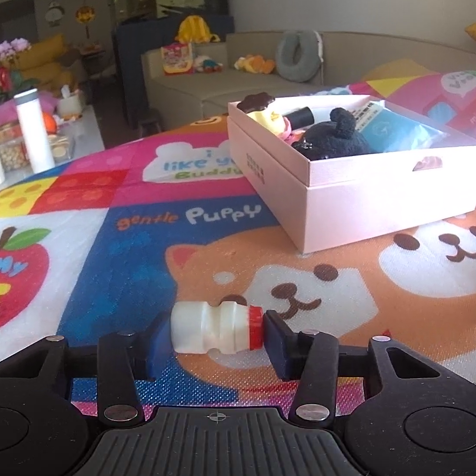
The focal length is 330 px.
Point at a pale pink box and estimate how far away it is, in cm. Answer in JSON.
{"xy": [332, 202], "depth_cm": 19.6}
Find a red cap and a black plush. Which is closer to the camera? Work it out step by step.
Red cap: pixel (254, 312), depth ≈ 14.2 cm
Black plush: pixel (327, 140), depth ≈ 22.4 cm
Compare the depths: 14.2 < 22.4
Closer: red cap
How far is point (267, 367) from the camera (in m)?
0.146
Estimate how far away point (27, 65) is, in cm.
206.1
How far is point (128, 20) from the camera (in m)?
2.190
